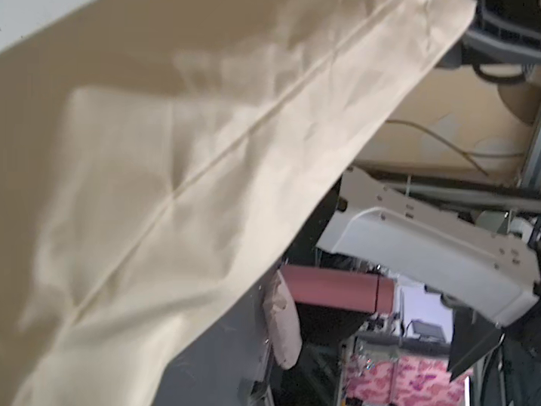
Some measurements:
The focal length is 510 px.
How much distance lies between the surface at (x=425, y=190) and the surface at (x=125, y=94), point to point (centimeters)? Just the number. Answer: 76.9
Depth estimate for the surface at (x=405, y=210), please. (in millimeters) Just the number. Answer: 425
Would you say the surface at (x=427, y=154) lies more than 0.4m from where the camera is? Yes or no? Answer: yes
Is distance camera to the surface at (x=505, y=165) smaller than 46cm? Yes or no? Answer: no
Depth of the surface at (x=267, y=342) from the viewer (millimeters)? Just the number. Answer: 928
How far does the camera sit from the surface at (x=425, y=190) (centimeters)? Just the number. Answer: 80.0
